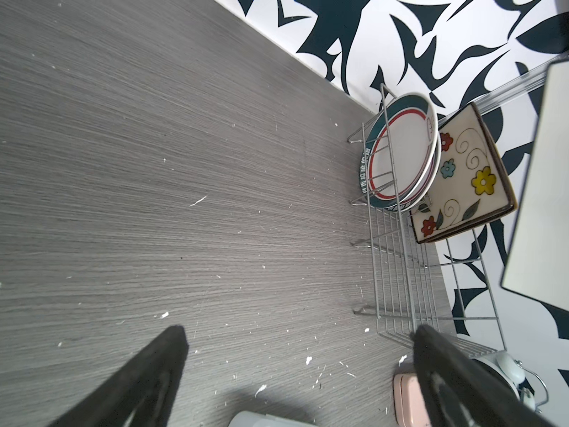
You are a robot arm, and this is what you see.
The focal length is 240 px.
the spot at pixel (189, 136) distance from viewpoint - 30 centimeters
distance camera to the spot at pixel (561, 78) - 20 centimeters
farther object (the spot at pixel (546, 173) | the spot at pixel (269, 102)) - the spot at pixel (269, 102)
3D distance between the spot at pixel (269, 102) and the spot at pixel (500, 364) - 64 centimeters
the spot at pixel (282, 376) depth from viewpoint - 30 centimeters
the spot at pixel (500, 364) z-depth - 45 centimeters
